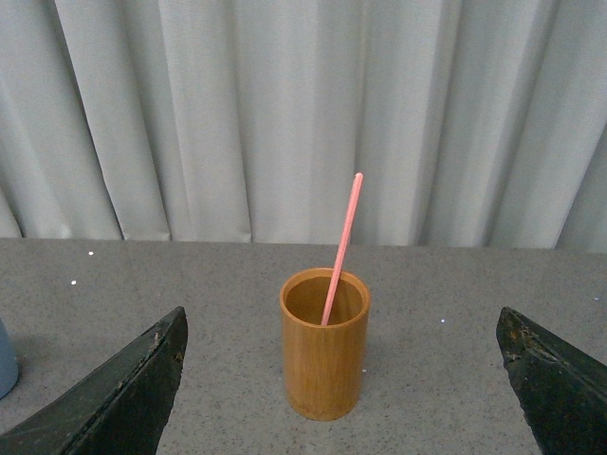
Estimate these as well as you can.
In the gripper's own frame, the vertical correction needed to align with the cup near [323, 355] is 18.5 cm down.
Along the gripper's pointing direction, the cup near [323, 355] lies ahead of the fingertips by 15.2 cm.
